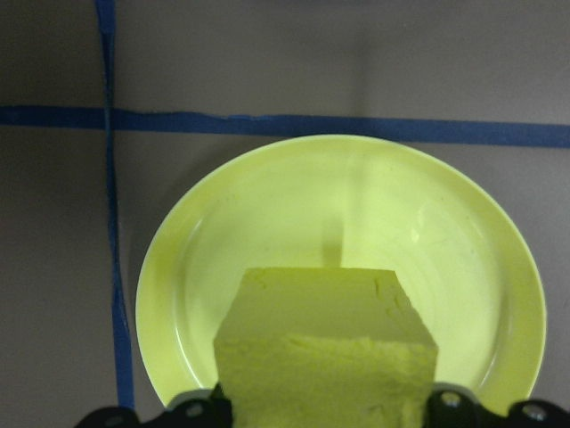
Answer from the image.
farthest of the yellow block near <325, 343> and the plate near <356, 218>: the plate
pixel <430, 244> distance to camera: 20 cm
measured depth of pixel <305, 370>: 12 cm
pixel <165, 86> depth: 20 cm
